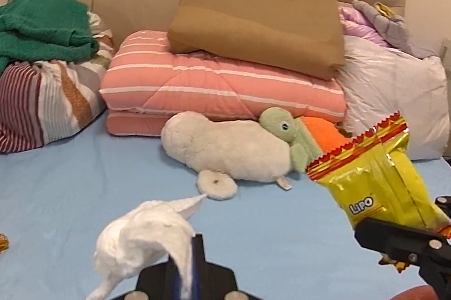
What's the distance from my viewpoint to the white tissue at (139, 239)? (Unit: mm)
approx. 112 millimeters

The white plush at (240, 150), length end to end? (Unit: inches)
approx. 10.9 inches

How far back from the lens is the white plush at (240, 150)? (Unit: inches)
approx. 22.0 inches

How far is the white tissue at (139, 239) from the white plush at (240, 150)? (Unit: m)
approx. 0.469 meters

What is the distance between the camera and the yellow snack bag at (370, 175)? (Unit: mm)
approx. 129 millimeters

